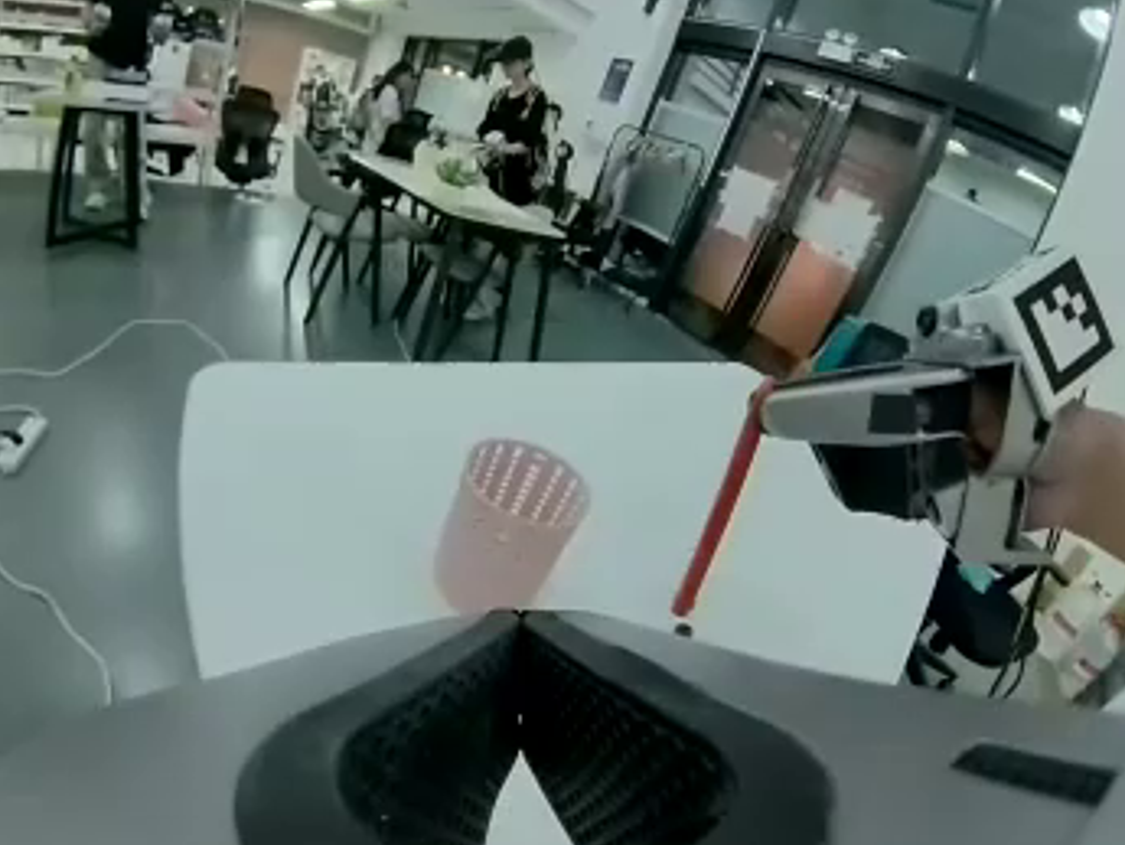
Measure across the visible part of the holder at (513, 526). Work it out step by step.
Real size ~ 7.6 cm
Edge pixels: (451, 512), (562, 551)
Size in the image = sqrt((562 - 451)**2 + (551 - 512)**2) = 118 px
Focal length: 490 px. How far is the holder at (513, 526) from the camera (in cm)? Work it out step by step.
Depth = focal length * real size / size in the image = 490 * 7.6 / 118 = 31.6 cm
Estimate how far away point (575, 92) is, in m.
4.65
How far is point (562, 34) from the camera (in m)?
4.71
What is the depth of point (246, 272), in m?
2.47
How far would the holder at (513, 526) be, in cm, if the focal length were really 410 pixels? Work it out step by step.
Depth = focal length * real size / size in the image = 410 * 7.6 / 118 = 26.4 cm
